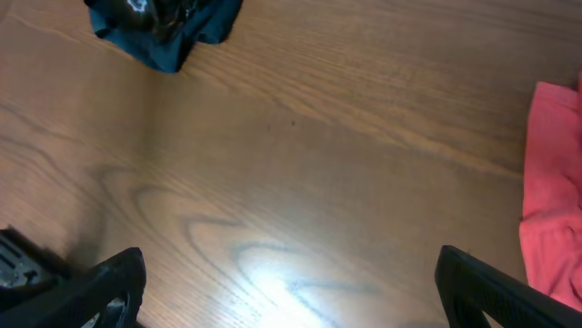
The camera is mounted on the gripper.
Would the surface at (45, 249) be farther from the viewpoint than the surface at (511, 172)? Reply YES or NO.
YES.
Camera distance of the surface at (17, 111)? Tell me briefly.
61.5 cm from the camera.
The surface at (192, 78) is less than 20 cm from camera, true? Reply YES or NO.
NO.
